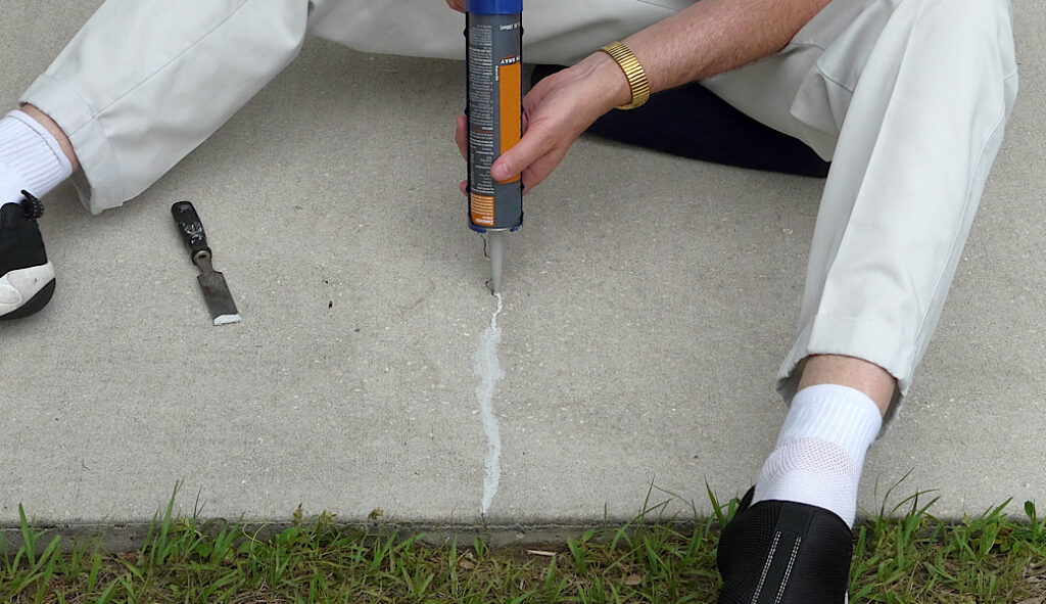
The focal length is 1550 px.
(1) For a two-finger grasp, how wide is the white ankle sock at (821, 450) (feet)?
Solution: 0.3 ft
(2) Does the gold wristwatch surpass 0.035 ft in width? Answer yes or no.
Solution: yes
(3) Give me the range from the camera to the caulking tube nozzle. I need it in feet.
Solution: 5.7 ft
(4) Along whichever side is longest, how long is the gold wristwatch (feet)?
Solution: 0.2 ft
